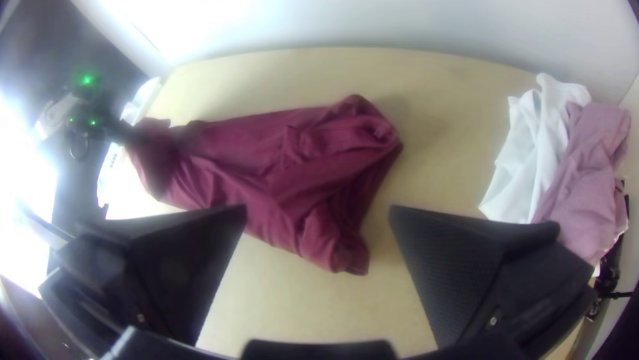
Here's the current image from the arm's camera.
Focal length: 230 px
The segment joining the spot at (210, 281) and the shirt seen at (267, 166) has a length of 27.2 centimeters.
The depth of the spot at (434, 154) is 27.4 centimeters.
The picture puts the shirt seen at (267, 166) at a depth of 33.9 centimeters.
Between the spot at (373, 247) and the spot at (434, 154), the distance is 14.2 centimeters.
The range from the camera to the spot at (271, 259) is 28.9 centimeters.
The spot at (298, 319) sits 24.0 centimeters from the camera.
